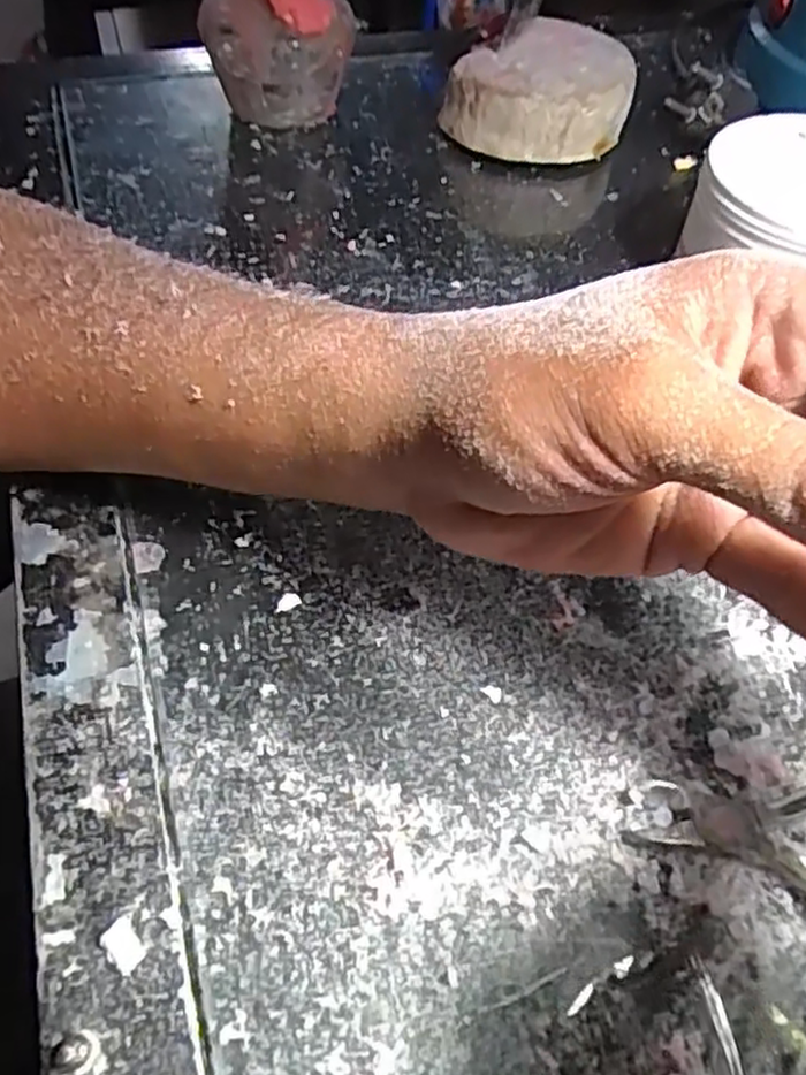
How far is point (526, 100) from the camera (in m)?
0.396
